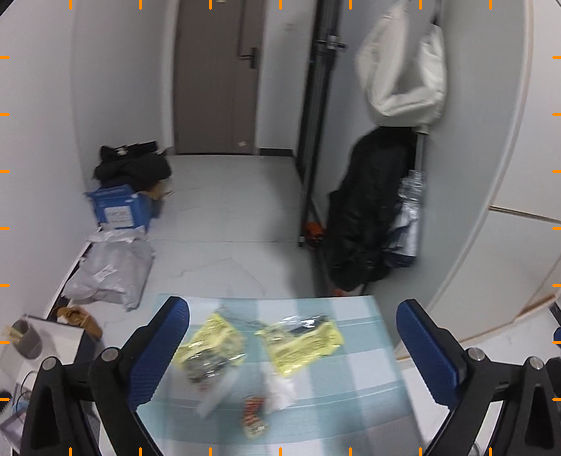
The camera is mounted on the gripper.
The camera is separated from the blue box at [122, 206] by 113 centimetres.
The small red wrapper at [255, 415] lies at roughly 28 centimetres from the camera.
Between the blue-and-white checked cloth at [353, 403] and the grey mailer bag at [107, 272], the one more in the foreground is the blue-and-white checked cloth.
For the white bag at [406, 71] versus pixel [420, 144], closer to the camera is the white bag at [406, 71].
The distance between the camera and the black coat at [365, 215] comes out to 56 centimetres.
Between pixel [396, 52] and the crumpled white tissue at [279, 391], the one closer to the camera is the crumpled white tissue at [279, 391].
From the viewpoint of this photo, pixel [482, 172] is 34 centimetres away.
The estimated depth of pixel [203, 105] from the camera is 214 centimetres.
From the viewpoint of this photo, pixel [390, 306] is 65 centimetres away.
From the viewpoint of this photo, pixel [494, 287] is 51 centimetres away.
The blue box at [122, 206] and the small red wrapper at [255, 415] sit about 122 centimetres from each other.
